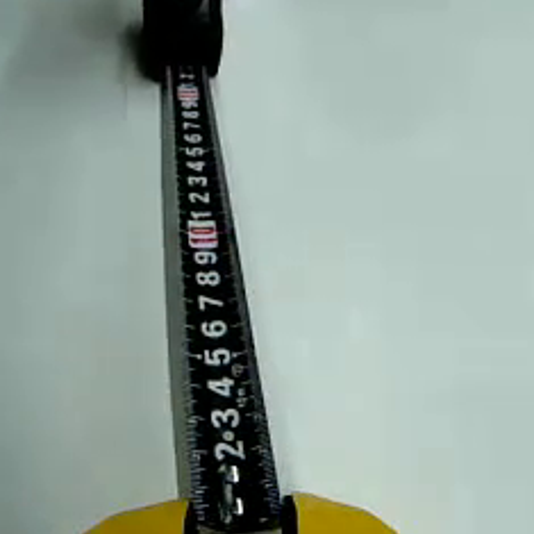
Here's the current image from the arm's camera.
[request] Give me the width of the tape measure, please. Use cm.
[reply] about 2.4 cm
